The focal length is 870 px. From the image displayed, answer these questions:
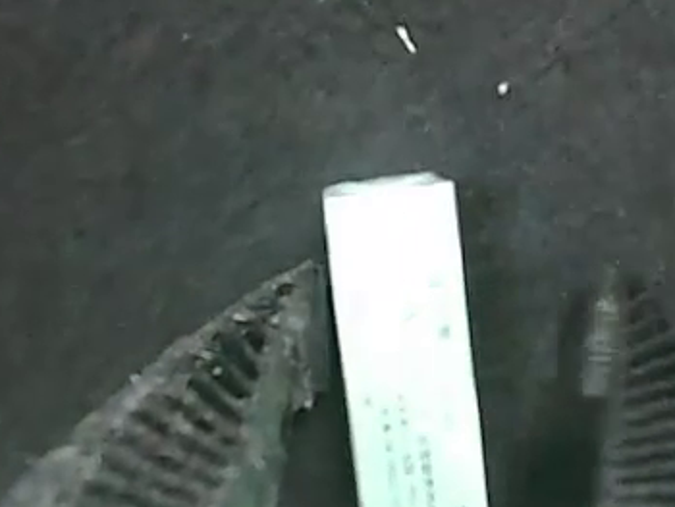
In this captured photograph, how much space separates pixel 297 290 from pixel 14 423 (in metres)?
0.046

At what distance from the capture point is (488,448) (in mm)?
135

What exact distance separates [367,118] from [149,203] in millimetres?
34

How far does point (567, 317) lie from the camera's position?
5.17 inches

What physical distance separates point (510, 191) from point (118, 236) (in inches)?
2.25

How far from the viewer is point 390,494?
0.390 feet

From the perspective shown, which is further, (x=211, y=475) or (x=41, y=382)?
(x=41, y=382)

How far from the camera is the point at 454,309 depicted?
0.378 feet

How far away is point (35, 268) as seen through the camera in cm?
12.8

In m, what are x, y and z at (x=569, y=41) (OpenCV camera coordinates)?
(0.034, -0.031, 0.126)

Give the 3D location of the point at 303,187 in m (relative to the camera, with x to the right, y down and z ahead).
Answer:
(-0.005, -0.010, 0.128)

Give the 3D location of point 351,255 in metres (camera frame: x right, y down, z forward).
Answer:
(0.002, 0.000, 0.115)

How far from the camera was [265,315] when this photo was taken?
4.66 inches

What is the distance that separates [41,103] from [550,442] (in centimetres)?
9.0

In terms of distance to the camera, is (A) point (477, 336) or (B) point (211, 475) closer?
(B) point (211, 475)

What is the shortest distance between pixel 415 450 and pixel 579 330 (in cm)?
3.3

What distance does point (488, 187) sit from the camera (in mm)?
128

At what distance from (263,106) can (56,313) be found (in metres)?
0.041

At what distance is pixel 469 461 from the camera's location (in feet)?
0.382

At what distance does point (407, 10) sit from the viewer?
0.125 m
